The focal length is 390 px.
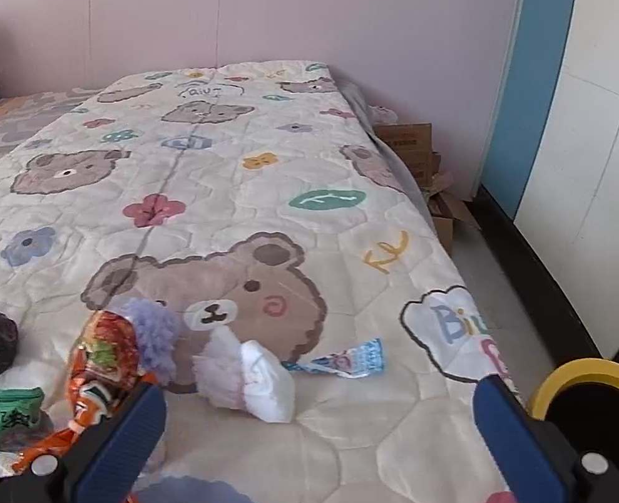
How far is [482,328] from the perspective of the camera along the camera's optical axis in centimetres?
34.0

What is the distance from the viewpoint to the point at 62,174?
570 millimetres

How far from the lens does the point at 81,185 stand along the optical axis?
21.08 inches

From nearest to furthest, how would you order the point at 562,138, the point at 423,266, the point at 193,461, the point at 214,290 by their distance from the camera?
1. the point at 193,461
2. the point at 214,290
3. the point at 423,266
4. the point at 562,138

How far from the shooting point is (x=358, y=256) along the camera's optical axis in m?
0.417

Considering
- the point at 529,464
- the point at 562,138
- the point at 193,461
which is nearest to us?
the point at 529,464

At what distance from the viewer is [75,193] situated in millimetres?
510

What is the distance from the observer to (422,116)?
61.02 inches

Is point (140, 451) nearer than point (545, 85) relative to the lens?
Yes

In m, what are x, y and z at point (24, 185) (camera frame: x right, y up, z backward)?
(-0.500, 0.124, -0.534)

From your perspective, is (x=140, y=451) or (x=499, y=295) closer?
(x=140, y=451)

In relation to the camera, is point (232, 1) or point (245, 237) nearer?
point (245, 237)

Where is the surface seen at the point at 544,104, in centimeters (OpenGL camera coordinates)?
(84.3, 54.5, -113.1)

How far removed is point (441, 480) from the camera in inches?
8.24

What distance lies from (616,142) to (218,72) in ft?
4.547

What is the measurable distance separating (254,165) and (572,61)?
1123mm

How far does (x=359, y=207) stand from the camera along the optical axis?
0.510 metres

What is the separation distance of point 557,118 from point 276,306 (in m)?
1.246

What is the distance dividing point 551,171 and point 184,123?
115.4 cm

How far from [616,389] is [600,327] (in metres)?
0.674

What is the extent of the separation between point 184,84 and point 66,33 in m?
0.813

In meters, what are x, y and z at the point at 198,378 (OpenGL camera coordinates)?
(-0.078, -0.088, -0.251)

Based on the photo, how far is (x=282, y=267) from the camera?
1.261ft
